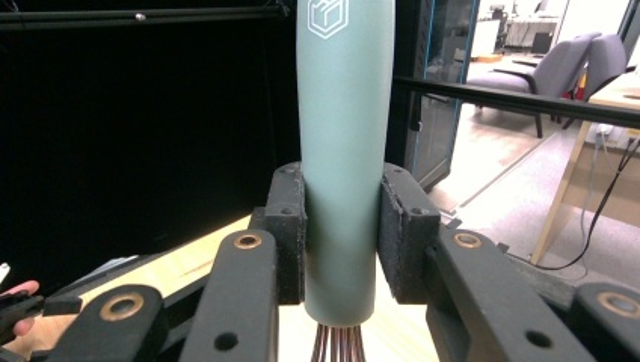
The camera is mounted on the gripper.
Query: How far is point (583, 156) from me, looking through this camera?
Options: 1191 mm | 1923 mm | 738 mm | 3104 mm
Result: 1191 mm
Query: Quick one: depth of point (181, 267)?
Options: 374 mm | 559 mm
Result: 559 mm
Query: what is distance between point (538, 177) and point (509, 231)
Options: 415 mm | 754 mm
Result: 754 mm
Query: Please identify which of point (509, 231) and point (557, 139) is nearest the camera.
Options: point (509, 231) | point (557, 139)
Result: point (509, 231)
